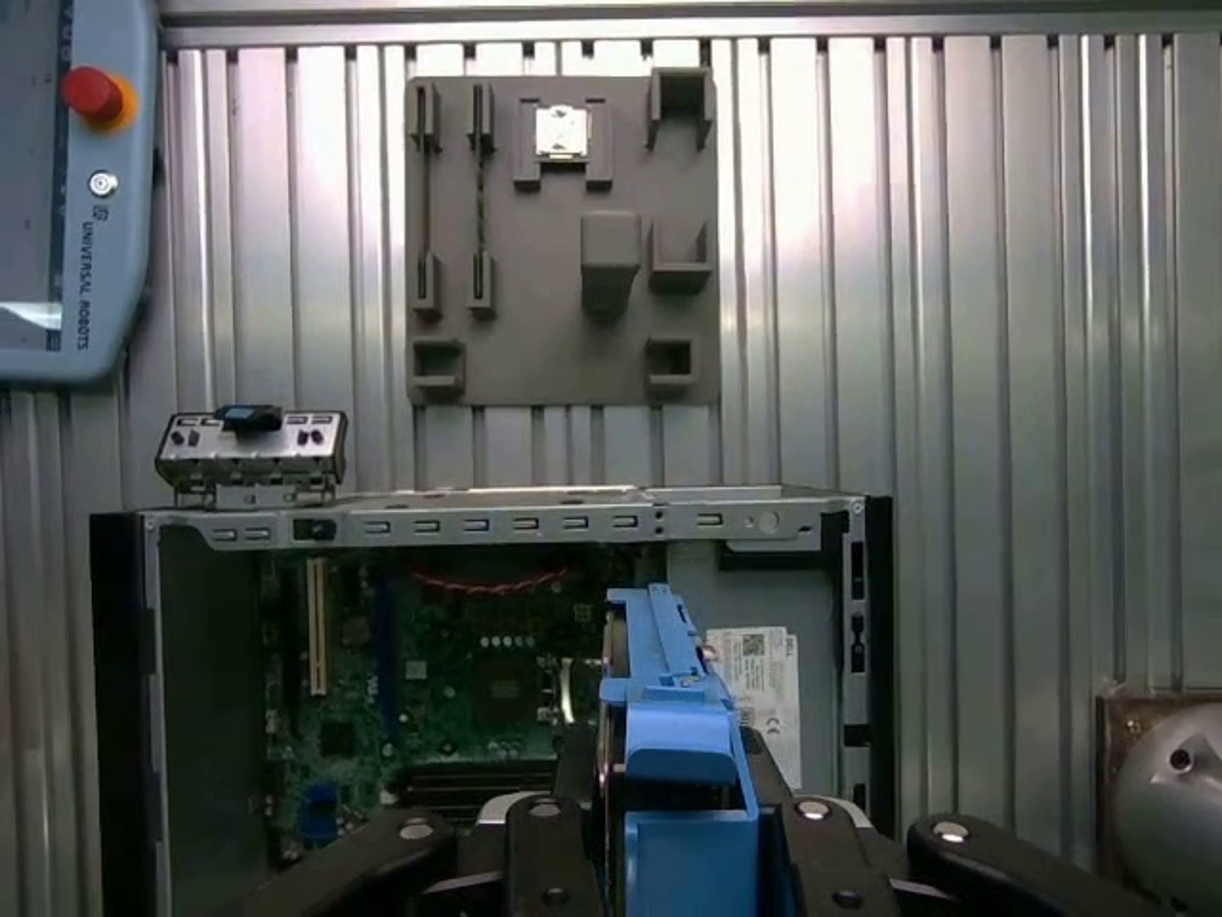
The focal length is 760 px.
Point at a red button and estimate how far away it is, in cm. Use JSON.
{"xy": [90, 94], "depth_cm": 44.7}
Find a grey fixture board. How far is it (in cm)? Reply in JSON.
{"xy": [562, 191], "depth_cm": 49.7}
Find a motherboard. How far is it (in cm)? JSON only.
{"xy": [430, 673], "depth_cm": 49.0}
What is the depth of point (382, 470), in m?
0.505
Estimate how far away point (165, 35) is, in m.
0.500
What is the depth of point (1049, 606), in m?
0.515
